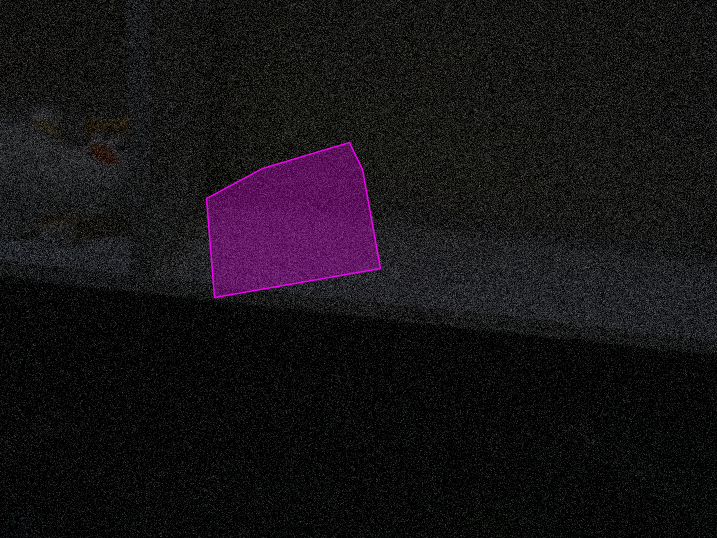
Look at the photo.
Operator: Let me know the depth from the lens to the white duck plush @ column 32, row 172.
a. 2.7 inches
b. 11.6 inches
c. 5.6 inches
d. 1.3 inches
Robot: b. 11.6 inches
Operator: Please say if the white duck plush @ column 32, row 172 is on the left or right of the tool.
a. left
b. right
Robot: a. left
